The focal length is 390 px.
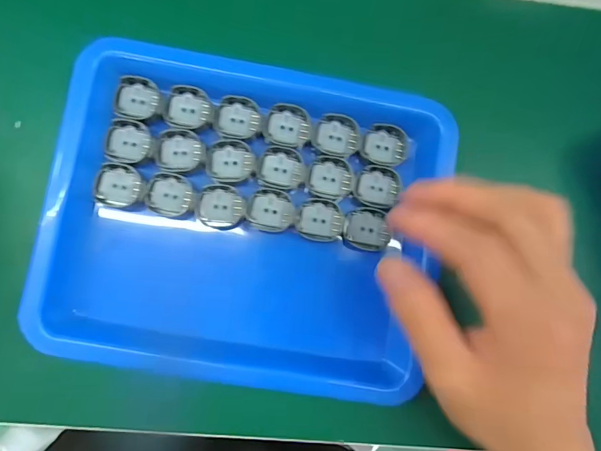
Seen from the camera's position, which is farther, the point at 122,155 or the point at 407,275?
the point at 122,155

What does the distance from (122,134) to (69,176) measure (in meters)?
0.04

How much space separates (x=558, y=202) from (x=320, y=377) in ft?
0.50

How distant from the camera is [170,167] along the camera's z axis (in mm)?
227

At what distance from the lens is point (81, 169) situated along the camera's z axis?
0.702 ft

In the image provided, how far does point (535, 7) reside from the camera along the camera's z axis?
0.29 m

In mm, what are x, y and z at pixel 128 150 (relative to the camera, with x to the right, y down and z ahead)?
(-101, -44, 226)

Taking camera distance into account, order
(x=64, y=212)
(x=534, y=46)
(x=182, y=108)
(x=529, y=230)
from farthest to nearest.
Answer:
(x=534, y=46) → (x=182, y=108) → (x=64, y=212) → (x=529, y=230)

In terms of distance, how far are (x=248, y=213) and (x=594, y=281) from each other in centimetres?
25.9

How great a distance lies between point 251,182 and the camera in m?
0.23

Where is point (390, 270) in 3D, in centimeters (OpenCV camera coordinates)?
(4.1, 2.0, 17.6)

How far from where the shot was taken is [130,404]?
261 mm

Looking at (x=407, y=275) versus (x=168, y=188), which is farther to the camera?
(x=168, y=188)

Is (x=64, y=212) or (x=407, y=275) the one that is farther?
(x=64, y=212)

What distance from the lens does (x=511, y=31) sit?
29.9 cm

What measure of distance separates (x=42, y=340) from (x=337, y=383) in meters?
0.16

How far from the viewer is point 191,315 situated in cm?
22.9

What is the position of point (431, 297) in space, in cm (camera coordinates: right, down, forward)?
(5.5, 3.1, 16.4)

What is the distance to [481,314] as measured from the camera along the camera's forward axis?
0.501 feet

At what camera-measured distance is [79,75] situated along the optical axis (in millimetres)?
209

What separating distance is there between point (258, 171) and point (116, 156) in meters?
0.08

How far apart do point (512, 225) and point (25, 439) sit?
1.258 feet

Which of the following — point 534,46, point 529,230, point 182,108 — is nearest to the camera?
point 529,230
